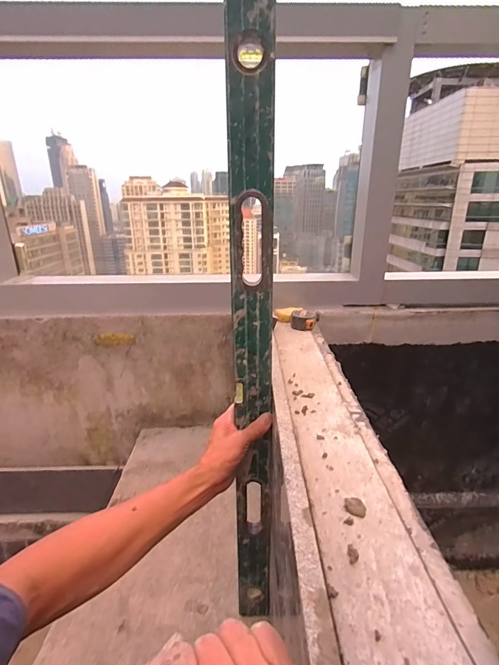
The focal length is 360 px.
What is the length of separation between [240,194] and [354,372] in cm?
101.0

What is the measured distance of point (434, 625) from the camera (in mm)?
309

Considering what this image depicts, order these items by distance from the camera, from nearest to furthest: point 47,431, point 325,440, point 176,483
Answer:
point 176,483 < point 325,440 < point 47,431

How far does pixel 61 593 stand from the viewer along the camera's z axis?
0.368 m

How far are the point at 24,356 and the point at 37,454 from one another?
436 mm

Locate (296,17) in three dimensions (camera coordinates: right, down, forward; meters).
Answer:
(0.130, -0.880, 0.999)

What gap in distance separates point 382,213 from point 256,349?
813 millimetres

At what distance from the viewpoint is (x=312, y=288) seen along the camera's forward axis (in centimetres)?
124.1

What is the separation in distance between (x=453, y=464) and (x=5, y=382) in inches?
70.29

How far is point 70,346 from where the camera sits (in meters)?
1.248

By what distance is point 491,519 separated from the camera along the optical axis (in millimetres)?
1495

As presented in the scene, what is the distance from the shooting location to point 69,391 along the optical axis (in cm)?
131.1

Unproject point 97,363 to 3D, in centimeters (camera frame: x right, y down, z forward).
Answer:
(-53.6, 11.0, 126.7)

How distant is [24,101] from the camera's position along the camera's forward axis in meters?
1.269

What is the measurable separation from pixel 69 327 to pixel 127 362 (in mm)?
220

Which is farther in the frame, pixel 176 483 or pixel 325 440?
pixel 325 440

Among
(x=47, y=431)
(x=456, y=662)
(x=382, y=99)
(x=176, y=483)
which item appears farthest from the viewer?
(x=47, y=431)

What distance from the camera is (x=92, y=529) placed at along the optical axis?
0.413 meters

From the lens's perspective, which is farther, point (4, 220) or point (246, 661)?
point (4, 220)

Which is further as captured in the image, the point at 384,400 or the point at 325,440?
the point at 384,400

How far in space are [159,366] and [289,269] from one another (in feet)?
1.870

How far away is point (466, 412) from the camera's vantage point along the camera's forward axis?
1406mm

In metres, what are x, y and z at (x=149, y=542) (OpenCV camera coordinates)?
(-0.125, 0.264, 0.450)
